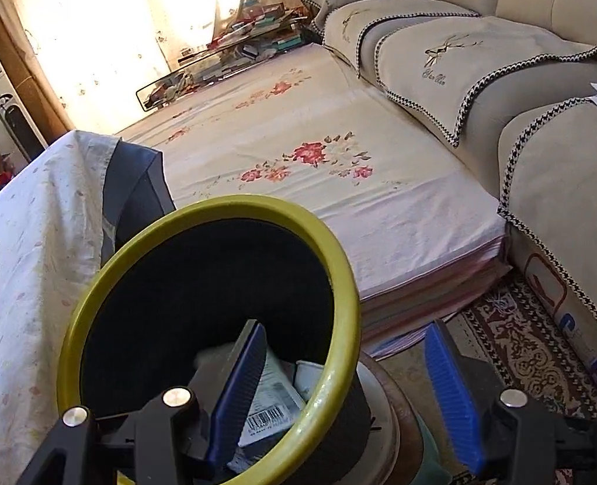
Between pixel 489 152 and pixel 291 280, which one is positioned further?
pixel 489 152

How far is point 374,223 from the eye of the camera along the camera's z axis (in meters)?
0.864

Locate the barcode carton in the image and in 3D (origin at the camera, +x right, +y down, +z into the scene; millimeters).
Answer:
[269,404], at (-29, 147, 305)

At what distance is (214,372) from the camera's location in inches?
3.65

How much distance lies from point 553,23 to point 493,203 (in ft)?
2.341

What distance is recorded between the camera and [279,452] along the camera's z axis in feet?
0.462

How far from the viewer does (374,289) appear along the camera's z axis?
2.417 ft

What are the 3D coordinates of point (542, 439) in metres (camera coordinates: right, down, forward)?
(0.050, 0.042, 0.054)

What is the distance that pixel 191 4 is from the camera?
83.86 inches

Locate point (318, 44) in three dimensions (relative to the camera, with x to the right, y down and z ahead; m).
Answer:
(0.094, -1.279, 2.076)

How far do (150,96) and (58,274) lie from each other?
244.4cm

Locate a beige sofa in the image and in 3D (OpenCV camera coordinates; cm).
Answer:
(582, 16), at (82.4, -69.6, 66.2)

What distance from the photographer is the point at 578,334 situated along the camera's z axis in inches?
21.70

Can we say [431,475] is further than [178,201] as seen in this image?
No

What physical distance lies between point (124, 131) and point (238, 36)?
1026 mm

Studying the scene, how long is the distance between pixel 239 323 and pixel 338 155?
858mm

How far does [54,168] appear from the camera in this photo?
354 millimetres

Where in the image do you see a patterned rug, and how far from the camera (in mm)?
(517,349), 711 mm

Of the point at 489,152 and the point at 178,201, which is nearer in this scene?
the point at 489,152

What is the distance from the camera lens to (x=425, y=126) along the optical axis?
3.368ft
